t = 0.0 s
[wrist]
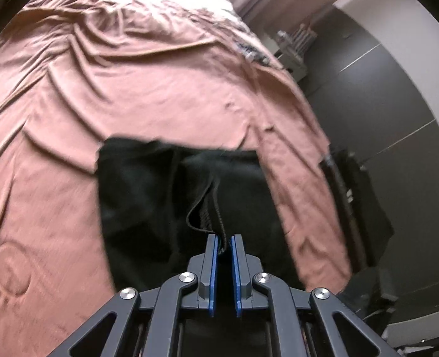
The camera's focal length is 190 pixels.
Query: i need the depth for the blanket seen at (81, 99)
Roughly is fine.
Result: Approximately 20 centimeters
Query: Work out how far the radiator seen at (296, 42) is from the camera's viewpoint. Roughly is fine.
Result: Approximately 118 centimeters
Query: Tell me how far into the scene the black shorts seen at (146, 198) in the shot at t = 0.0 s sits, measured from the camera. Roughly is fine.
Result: Approximately 18 centimeters
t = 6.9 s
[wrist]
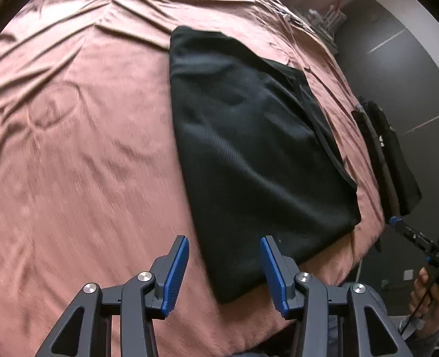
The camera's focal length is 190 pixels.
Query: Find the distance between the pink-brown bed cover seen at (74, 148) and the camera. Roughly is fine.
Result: Approximately 12 centimeters
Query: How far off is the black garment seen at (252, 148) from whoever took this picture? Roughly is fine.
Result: Approximately 19 centimeters
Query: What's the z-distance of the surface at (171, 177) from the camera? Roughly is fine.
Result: Approximately 15 centimeters
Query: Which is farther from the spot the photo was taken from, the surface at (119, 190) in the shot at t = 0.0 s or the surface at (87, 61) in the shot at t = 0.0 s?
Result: The surface at (87, 61) in the shot at t = 0.0 s
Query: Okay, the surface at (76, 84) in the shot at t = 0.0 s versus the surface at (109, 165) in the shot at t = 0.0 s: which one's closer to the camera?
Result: The surface at (109, 165) in the shot at t = 0.0 s
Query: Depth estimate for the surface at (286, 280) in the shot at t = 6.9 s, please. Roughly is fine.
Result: Approximately 7 centimeters
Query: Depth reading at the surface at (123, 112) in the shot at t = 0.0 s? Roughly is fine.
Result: Approximately 23 centimeters
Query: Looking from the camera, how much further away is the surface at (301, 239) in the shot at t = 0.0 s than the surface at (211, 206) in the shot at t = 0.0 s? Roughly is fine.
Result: Approximately 12 centimeters
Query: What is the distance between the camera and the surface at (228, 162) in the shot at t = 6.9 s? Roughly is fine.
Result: Approximately 17 centimeters
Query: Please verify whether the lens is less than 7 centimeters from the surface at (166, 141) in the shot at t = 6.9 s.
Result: Nope
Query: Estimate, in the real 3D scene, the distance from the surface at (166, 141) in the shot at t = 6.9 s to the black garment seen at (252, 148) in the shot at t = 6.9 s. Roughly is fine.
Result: Approximately 8 centimeters
